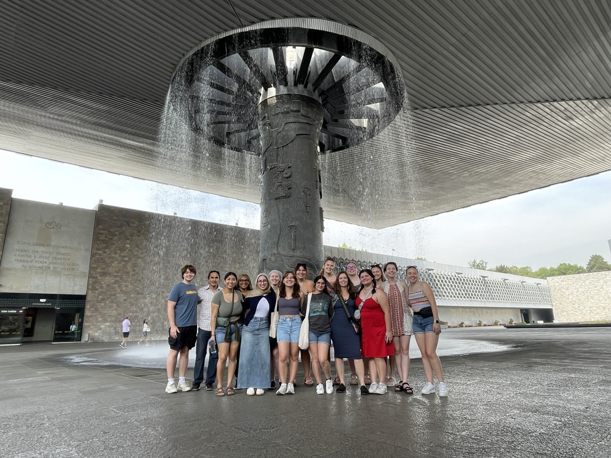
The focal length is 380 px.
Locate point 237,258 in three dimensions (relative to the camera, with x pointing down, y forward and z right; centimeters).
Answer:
(200, 2591, -460)

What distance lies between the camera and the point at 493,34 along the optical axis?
8.87 meters

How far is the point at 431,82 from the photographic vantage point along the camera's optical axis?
34.6ft

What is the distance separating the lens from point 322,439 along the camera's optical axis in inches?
98.0

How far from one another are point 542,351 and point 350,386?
5.52m

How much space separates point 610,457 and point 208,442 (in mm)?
2321

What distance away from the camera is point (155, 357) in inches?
401

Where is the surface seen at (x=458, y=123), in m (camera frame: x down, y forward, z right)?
(-3.77, 13.57, 5.44)

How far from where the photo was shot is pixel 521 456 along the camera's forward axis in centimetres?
211

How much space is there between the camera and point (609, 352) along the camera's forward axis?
7332 mm

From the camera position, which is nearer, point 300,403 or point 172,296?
point 300,403

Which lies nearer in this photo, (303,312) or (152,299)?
(303,312)

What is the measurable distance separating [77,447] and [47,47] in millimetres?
9678

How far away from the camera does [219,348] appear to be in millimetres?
4539

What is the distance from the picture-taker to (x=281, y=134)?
29.2 ft

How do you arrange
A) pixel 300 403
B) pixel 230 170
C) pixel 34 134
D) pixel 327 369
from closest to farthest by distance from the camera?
1. pixel 300 403
2. pixel 327 369
3. pixel 34 134
4. pixel 230 170

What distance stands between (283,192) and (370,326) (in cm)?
468

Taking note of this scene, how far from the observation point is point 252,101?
10.6 m

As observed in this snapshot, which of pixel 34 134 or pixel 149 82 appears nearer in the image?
pixel 149 82

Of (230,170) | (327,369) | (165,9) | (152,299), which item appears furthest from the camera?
(152,299)

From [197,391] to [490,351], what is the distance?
265 inches

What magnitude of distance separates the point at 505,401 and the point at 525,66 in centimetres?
948

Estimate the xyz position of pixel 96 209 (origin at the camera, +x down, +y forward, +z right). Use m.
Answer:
(-1.09, 21.44, -11.79)
